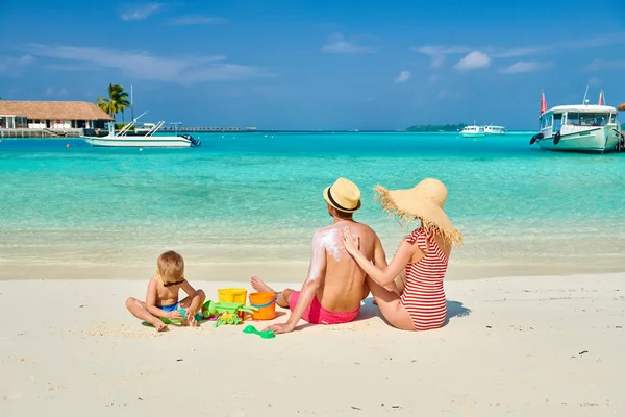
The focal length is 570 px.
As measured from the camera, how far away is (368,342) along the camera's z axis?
160 inches

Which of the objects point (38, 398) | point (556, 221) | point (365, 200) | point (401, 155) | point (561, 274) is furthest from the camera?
point (401, 155)

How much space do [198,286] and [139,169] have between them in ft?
68.4

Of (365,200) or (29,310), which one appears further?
(365,200)

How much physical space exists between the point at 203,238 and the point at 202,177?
1239 centimetres

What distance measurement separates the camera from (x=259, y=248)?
8.56 metres

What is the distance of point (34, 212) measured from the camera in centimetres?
1204

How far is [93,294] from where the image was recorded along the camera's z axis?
5570 mm

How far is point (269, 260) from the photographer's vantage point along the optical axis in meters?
7.77

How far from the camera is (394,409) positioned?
304cm

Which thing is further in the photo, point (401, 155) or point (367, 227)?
point (401, 155)

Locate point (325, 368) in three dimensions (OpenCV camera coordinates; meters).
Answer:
(0.08, 1.00, 3.57)

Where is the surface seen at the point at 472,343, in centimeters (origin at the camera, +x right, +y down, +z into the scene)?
(113, 95, 405)

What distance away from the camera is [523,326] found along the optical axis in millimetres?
4457

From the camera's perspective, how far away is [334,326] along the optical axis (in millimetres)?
4457

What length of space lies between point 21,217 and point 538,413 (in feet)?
35.9

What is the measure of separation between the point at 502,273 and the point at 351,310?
312 cm

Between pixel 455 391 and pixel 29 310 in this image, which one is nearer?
pixel 455 391

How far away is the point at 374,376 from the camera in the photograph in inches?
136

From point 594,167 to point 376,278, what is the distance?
24.9 metres

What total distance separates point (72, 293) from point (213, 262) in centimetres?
227

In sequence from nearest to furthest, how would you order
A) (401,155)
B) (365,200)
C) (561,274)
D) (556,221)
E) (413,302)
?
1. (413,302)
2. (561,274)
3. (556,221)
4. (365,200)
5. (401,155)

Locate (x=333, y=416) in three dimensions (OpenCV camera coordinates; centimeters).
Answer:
(11, 107, 295)
